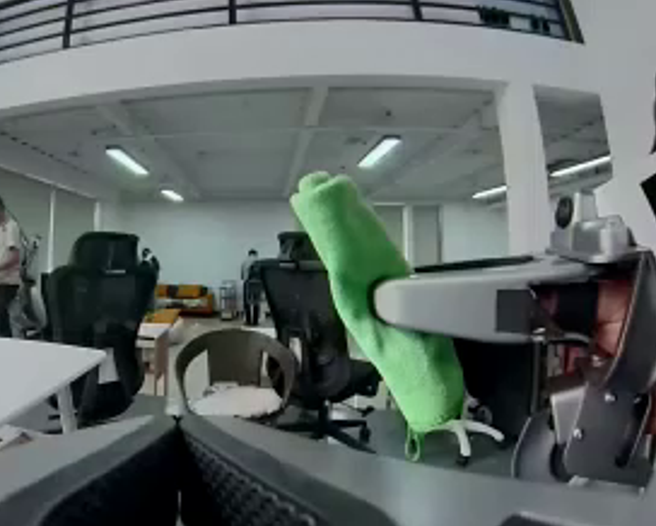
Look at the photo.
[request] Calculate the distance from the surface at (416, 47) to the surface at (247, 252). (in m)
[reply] 4.291
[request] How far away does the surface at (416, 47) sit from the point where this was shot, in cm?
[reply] 257.8
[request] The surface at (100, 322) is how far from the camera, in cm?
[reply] 129.8
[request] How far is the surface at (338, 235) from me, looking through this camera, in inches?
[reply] 7.6
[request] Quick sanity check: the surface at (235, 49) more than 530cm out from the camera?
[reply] no
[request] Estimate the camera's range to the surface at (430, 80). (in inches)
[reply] 105.5
